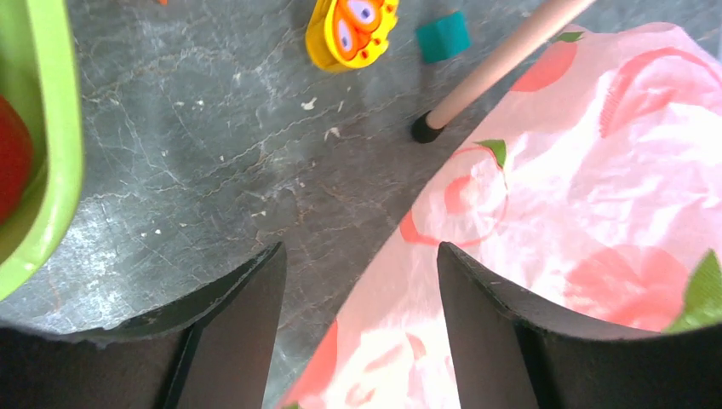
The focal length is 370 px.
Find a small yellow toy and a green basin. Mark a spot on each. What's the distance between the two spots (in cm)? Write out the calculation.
Small yellow toy: at (352, 25), depth ≈ 21.0 cm
Green basin: at (41, 77), depth ≈ 10.8 cm
Offset in the image plane ≈ 10.9 cm
Depth offset = 21.0 − 10.8 = 10.2 cm
Distance = √(offset in the image plane² + depth offset²) = √(10.9² + 10.2²) = 14.9 cm
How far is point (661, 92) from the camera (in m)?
0.20
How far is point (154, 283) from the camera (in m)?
0.21
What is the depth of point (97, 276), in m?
0.20
